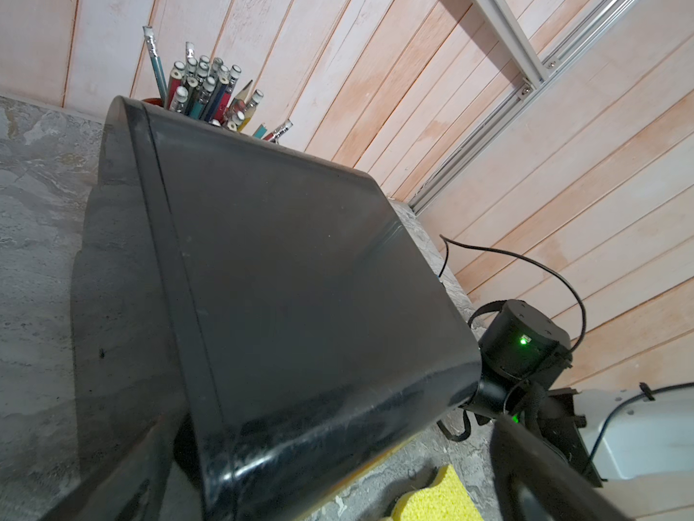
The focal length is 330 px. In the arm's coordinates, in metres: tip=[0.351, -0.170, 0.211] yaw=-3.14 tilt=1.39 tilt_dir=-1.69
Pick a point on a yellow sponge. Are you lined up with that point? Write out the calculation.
Yellow sponge: pixel (439, 508)
Spot straight below the gripper: (318, 439)
Offset right in the picture ≈ 0.247 m
Offset up in the picture ≈ 0.053 m, after correcting for the viewing angle (in raw pixels, the point is below the landing spot)
Picture right, in the arm's axes = (cos(yaw), sin(yaw)) = (cos(-3.14), sin(-3.14)) = (-1.000, -0.002)
Picture up, in the arm's axes = (-sin(yaw), cos(yaw)) = (0.002, -1.000)
Move = offset right × picture right + offset up × picture up = 0.247 × (-1.000, -0.002) + 0.053 × (0.002, -1.000) = (-0.247, -0.053) m
Target = tip + move = (0.351, -0.170) + (-0.247, -0.053) = (0.104, -0.223) m
Distance to move = √((-0.247)² + (-0.053)²) = 0.253 m
Lined up (within 0.02 m)? 0.253 ≥ 0.02, so no
